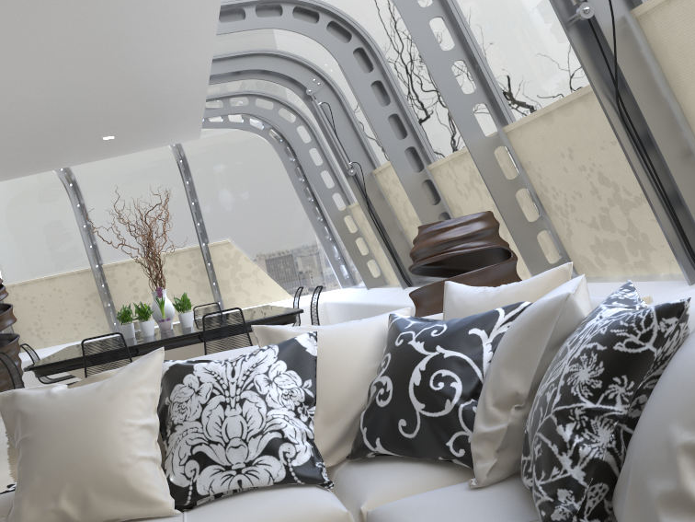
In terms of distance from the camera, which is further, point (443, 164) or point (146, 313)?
point (146, 313)

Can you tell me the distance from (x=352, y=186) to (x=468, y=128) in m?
3.08

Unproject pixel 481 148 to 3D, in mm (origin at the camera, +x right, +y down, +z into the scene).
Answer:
(827, -694, 5086)

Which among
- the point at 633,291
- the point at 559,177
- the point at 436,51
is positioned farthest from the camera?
the point at 436,51

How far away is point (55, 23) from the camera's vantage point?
4.98 metres

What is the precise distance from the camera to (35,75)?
5930mm

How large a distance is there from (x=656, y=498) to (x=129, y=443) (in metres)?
1.64

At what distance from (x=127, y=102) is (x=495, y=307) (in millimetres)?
5437

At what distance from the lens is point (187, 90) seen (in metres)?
7.34

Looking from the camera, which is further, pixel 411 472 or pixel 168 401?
pixel 168 401

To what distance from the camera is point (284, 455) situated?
247cm

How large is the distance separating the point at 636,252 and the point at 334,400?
2369 mm

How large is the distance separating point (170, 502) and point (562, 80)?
3.05 metres

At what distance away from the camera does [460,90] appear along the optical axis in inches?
200

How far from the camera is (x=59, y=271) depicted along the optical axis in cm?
1151

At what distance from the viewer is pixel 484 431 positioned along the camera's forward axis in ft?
6.93

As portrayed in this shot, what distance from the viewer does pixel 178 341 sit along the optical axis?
718 centimetres

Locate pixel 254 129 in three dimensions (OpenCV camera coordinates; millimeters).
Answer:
(-1211, -1702, 10553)

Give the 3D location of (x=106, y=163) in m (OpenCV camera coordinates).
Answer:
(-3.26, -1.32, 10.95)

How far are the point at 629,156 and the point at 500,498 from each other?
2.09 meters

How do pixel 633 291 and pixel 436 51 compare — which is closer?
pixel 633 291

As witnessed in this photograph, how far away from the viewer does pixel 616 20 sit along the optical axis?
351 cm

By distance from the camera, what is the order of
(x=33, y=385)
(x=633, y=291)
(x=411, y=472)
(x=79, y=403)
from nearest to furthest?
1. (x=633, y=291)
2. (x=411, y=472)
3. (x=79, y=403)
4. (x=33, y=385)
